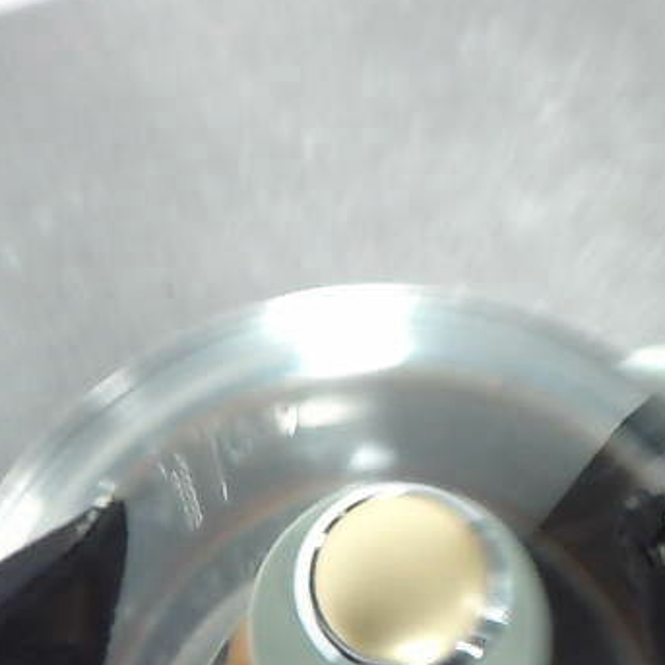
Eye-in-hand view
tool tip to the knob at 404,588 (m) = 0.062
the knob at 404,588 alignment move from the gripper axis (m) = 0.006 right, then 0.043 down
